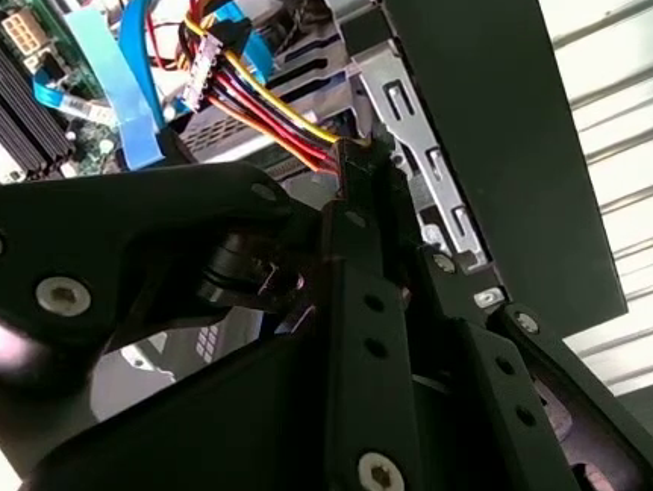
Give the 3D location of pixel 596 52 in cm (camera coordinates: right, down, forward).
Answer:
(15.0, -10.7, 32.9)

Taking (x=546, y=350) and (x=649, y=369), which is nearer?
(x=546, y=350)

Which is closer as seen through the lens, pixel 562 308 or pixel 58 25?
pixel 562 308

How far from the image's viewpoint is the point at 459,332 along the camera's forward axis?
10.2 centimetres

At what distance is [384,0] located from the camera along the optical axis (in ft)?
0.48

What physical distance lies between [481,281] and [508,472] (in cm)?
13.0

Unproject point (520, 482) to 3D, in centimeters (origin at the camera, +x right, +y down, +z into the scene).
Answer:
(2.4, 2.9, 7.4)

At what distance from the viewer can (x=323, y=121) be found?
0.19 metres

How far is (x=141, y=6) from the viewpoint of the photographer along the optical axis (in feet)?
0.49

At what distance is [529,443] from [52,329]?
0.06 meters

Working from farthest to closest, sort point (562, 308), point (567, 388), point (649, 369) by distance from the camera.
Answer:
point (649, 369)
point (562, 308)
point (567, 388)

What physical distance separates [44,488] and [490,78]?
5.57 inches

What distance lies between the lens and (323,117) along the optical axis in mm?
194

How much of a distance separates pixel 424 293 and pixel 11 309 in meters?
0.07

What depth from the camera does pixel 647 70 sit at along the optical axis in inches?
13.19

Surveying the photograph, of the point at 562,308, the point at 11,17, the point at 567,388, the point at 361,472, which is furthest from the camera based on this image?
the point at 11,17

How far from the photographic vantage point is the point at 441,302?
0.11m

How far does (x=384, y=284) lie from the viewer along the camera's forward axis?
101 mm

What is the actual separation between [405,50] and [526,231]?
0.07 m

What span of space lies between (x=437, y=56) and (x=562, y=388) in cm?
9.0

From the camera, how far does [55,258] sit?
76 millimetres

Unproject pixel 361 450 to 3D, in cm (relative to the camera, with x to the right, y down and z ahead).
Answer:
(0.4, 2.3, 6.8)
